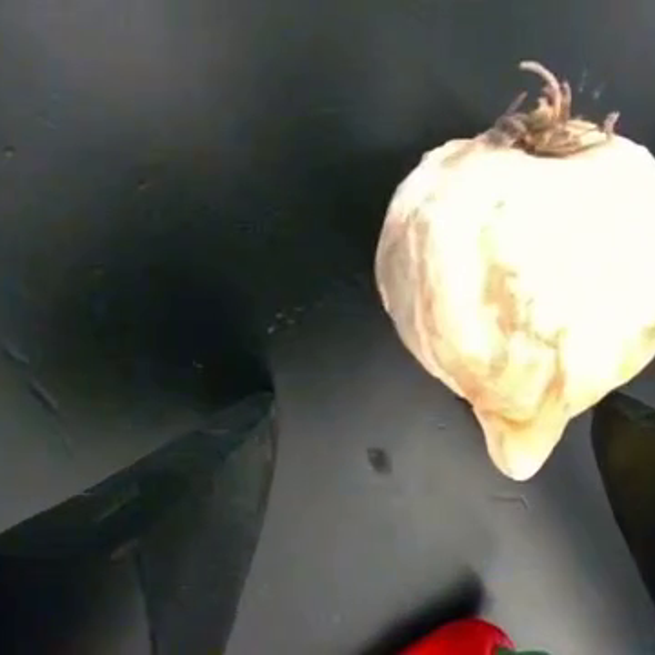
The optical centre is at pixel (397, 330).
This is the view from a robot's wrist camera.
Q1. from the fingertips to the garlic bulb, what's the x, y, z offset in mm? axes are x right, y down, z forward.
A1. (7, -27, -39)

